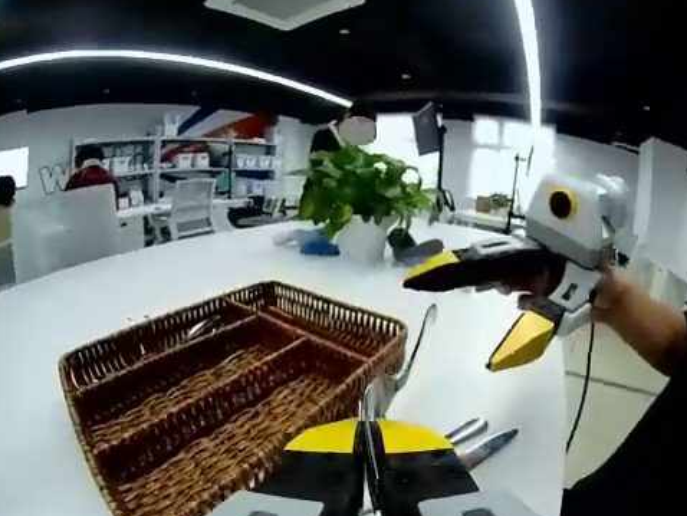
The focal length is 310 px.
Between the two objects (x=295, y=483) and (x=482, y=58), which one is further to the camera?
(x=482, y=58)

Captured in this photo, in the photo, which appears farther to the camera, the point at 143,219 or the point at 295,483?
the point at 143,219

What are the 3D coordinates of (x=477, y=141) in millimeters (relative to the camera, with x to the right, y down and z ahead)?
(2174, -1979, 4422)

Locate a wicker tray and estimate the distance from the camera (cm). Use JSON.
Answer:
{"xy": [227, 400], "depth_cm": 23.2}

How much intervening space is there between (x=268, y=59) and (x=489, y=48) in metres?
2.635

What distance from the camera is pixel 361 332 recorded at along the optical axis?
387 mm

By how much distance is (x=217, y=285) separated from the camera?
0.582m

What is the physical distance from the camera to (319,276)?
2.190 feet

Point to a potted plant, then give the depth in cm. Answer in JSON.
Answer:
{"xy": [361, 199], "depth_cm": 72.6}

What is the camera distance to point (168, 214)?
242.8 cm

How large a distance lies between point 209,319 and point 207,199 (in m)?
2.462

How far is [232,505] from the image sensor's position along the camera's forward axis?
0.163ft

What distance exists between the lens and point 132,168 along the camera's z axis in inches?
132.48

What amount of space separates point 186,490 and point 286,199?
4964 millimetres

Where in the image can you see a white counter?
(26, 427)

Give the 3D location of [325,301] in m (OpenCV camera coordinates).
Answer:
(-0.025, 0.059, 0.418)

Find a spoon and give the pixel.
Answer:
[395, 380]

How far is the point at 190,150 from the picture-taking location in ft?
12.937

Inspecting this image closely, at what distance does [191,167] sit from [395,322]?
4.461m

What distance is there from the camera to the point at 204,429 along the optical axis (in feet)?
0.688
